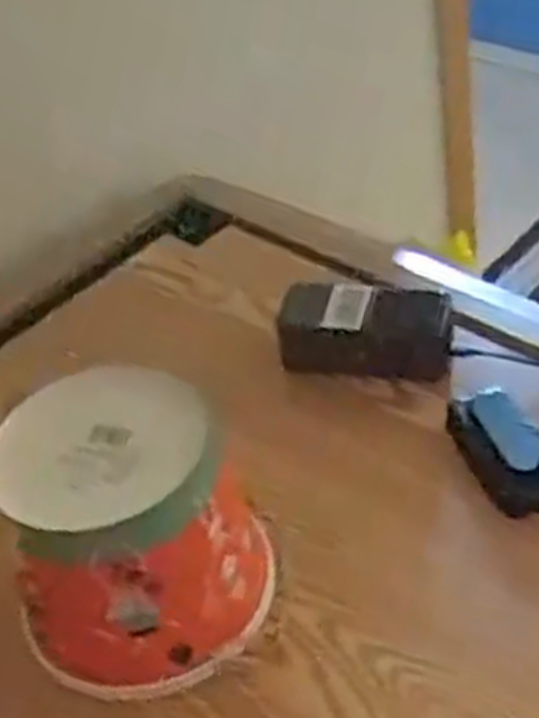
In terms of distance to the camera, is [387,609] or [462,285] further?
[462,285]

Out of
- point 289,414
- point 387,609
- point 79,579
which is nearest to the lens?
point 79,579

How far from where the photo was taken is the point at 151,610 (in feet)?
2.164

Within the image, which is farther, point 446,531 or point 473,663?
point 446,531

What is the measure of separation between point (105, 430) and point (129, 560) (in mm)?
82

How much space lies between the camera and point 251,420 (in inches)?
34.11

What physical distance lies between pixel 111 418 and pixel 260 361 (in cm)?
23.9

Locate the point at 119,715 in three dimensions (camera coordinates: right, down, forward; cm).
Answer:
(-9.1, 21.5, 70.2)

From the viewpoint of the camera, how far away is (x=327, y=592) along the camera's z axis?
29.33 inches

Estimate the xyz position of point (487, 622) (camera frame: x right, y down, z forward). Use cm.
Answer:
(13.7, 16.5, 71.8)

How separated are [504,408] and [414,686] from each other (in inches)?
8.89

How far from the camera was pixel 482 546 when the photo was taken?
2.498 feet

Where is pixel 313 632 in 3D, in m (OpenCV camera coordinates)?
(0.028, 0.172, 0.724)

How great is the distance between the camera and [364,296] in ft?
2.893

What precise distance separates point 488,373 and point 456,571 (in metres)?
0.164

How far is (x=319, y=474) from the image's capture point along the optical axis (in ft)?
2.706

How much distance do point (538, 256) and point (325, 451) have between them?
1.802 metres

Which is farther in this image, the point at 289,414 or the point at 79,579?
the point at 289,414

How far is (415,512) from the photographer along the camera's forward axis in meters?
0.786

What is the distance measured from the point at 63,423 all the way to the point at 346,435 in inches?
9.60

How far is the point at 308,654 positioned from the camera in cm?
71.3

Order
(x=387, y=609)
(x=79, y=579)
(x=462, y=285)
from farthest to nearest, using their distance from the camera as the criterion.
(x=462, y=285)
(x=387, y=609)
(x=79, y=579)

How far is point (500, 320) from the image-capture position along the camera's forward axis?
3.053ft
